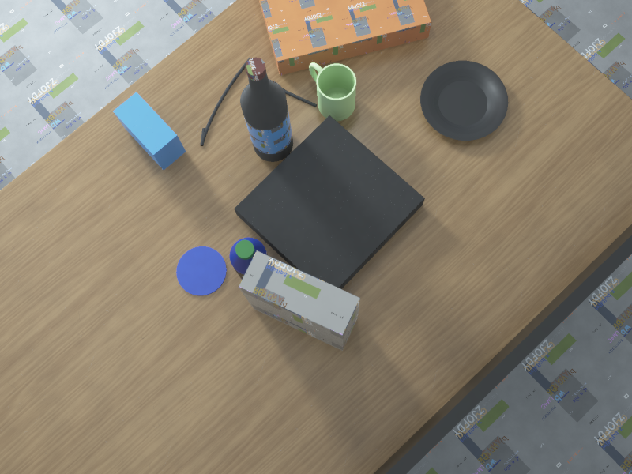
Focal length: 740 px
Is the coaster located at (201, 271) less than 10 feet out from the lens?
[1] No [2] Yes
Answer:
[2]
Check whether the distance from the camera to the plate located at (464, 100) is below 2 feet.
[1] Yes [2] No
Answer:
[2]
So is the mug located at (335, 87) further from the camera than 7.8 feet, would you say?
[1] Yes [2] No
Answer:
[2]
